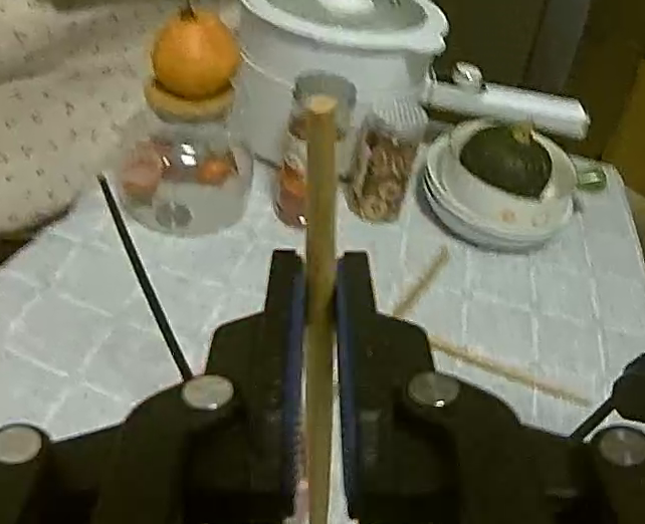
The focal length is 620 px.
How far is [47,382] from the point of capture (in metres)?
0.428

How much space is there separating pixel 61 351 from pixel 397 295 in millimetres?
296

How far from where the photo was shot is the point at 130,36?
2.308ft

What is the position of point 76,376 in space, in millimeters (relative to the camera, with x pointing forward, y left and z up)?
(439, 182, -94)

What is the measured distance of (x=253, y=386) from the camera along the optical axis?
0.296ft

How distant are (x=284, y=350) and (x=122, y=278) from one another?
0.456 m

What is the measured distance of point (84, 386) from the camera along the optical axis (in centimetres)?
43.3

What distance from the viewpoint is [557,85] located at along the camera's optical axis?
859mm

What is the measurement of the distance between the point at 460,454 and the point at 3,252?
75.7 cm

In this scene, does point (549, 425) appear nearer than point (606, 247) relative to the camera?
Yes

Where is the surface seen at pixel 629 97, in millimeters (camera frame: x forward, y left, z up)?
(1199, -675, 329)

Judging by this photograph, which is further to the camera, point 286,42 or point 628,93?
point 628,93

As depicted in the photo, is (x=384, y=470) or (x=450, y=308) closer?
(x=384, y=470)

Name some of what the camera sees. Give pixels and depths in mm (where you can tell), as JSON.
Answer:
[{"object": "grey checked table", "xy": [44, 338], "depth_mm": 454}, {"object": "wooden chopstick", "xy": [320, 188]}]

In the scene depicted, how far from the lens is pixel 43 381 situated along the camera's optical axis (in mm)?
427

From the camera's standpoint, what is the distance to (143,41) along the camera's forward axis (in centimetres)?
72.4

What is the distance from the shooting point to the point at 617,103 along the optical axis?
3.824 feet

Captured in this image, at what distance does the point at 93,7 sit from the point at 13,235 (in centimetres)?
29.0
